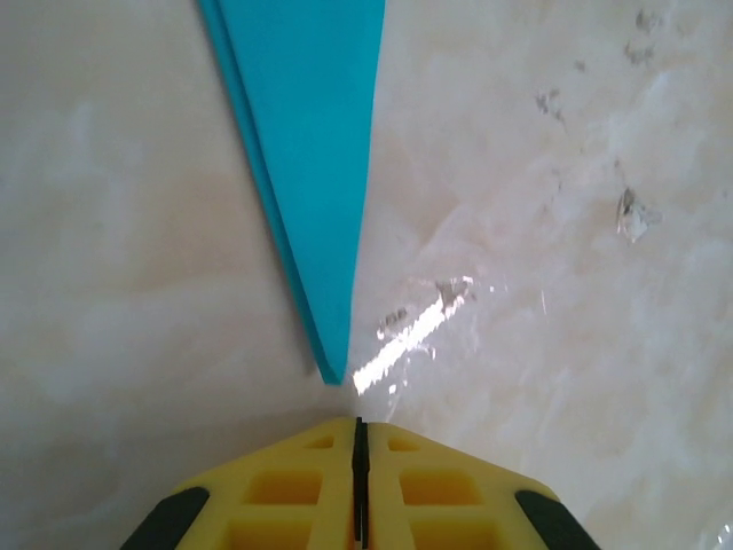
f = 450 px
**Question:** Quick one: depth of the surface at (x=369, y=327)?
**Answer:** 0.10 metres

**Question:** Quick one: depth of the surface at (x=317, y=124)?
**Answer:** 0.09 metres

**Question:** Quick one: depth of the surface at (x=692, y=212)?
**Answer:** 0.14 metres

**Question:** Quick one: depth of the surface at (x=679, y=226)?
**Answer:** 0.13 metres

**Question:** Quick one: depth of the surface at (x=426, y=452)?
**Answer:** 0.08 metres

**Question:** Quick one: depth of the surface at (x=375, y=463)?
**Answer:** 0.07 metres

